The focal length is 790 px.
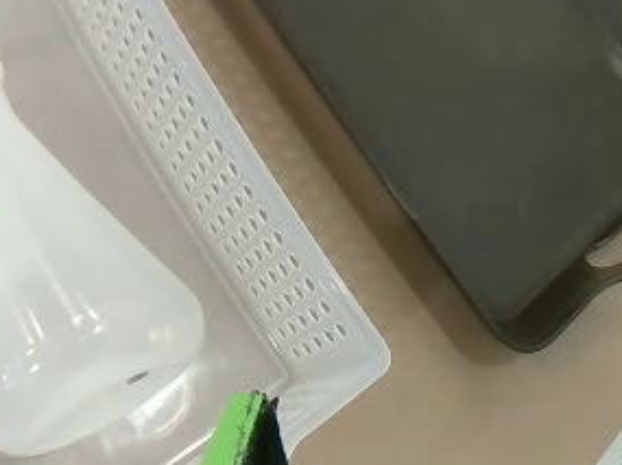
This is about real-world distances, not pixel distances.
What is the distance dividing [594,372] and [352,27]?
10.09 inches

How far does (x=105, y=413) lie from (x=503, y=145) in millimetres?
299

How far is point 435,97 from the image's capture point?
1.535 ft

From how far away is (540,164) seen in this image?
1.592 feet

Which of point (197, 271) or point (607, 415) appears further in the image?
point (607, 415)

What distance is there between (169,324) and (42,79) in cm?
15.7

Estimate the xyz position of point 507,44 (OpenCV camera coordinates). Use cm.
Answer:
(12.9, -12.5, 50.5)

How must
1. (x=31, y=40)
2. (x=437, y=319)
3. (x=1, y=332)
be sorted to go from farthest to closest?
1. (x=437, y=319)
2. (x=31, y=40)
3. (x=1, y=332)

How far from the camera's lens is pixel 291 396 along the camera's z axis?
1.213 feet

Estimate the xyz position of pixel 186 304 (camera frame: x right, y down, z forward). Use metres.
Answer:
(-0.051, 0.029, 0.320)

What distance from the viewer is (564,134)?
50.1cm

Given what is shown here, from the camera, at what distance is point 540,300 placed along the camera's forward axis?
45.1cm

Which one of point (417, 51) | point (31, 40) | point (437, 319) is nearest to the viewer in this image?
point (31, 40)

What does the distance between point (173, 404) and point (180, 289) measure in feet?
0.232

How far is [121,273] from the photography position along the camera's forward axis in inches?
11.72

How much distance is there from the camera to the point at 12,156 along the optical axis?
30.4 cm

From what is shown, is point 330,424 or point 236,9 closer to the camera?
point 330,424

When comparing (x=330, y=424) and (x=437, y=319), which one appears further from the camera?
(x=437, y=319)

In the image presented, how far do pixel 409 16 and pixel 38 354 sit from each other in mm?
319

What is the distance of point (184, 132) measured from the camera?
357mm

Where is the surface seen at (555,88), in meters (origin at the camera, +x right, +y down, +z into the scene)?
(0.164, -0.097, 0.510)

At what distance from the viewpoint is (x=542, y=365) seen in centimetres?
44.5

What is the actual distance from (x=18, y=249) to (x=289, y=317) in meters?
0.131
